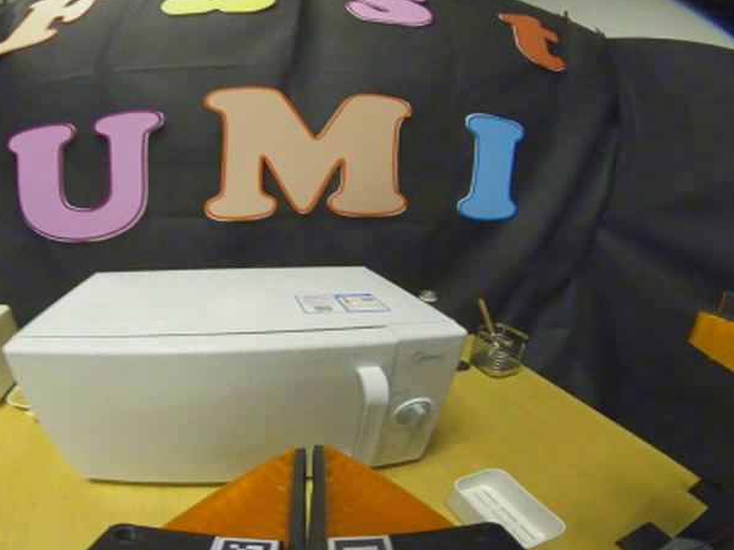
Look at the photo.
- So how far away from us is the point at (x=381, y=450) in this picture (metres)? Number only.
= 0.379
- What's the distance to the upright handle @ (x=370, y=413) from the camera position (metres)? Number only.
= 0.328
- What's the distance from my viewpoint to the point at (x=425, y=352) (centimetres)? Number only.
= 34.8
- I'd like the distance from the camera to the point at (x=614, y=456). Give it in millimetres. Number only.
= 456
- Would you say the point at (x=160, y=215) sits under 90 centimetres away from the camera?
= Yep.
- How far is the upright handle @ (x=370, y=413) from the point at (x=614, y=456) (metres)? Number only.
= 0.451
